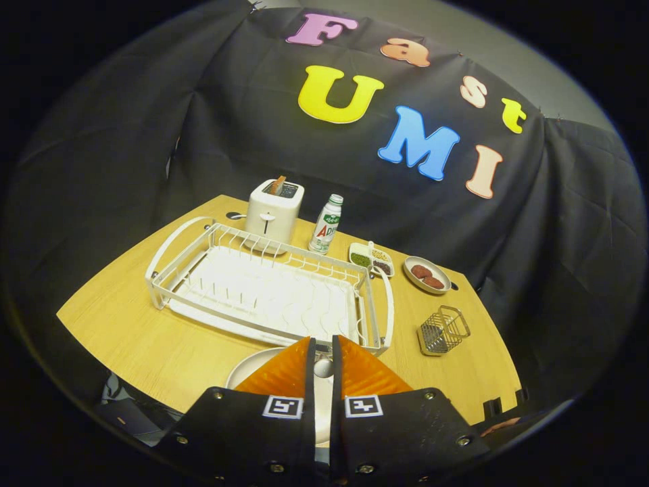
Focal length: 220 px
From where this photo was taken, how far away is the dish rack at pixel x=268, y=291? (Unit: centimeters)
Roughly 44 cm from the viewpoint.

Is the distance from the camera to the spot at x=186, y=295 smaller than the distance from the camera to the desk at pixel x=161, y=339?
No

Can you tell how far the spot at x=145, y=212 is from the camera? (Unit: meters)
Somewhere near 0.65 m.

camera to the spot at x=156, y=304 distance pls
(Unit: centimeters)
30 cm from the camera.

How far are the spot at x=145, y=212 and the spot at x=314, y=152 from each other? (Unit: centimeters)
About 73 cm apart.

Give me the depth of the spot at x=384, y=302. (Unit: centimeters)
I'd say 53 cm.

